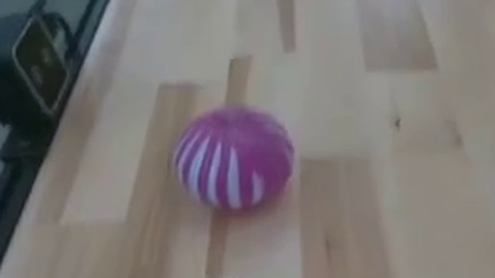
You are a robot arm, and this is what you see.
Width-wise, the ball located at [233, 157] comes in at 0.056 m.
From the viewpoint of this photo, the ball located at [233, 157] is 0.246 m away.
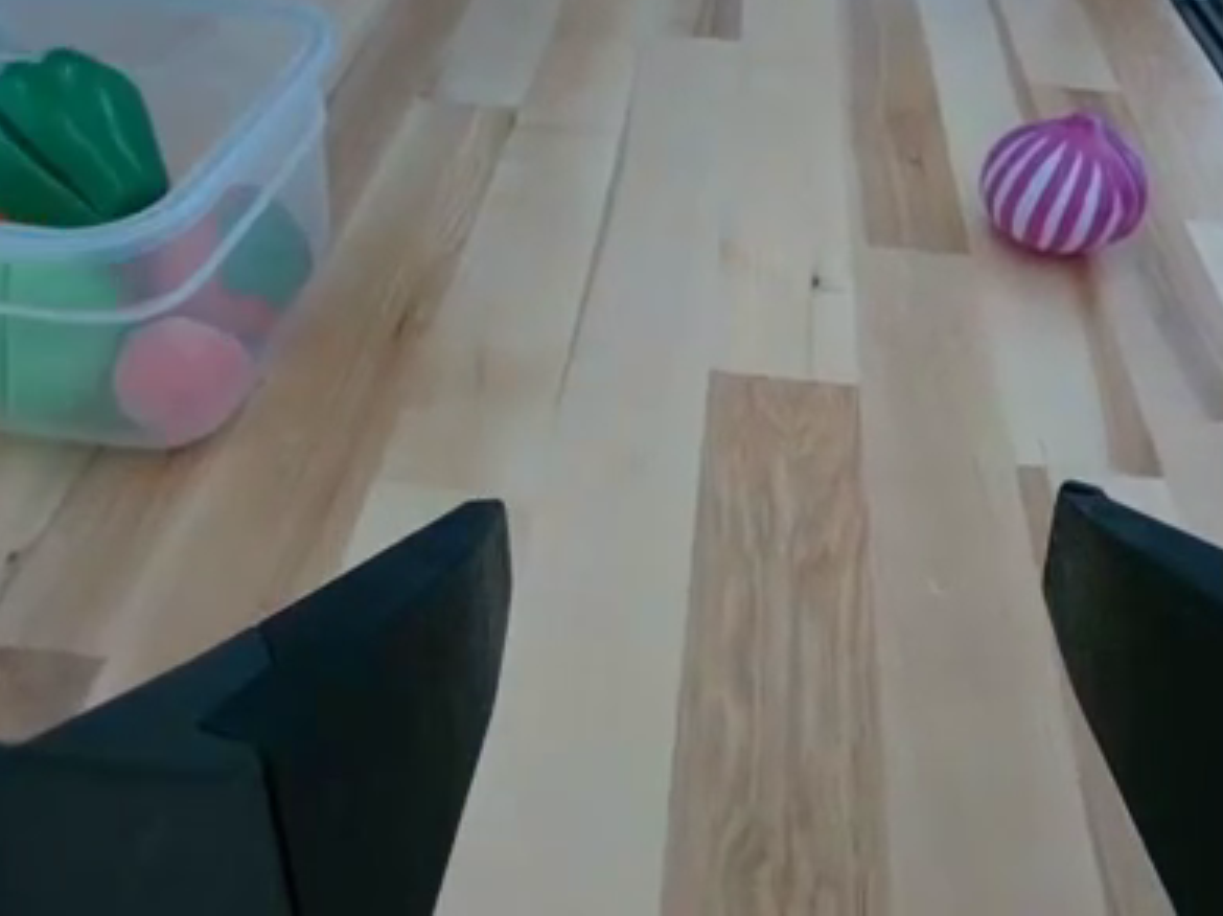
From the viewpoint of this photo, the ball located at [1061, 167] is 0.346 m away.
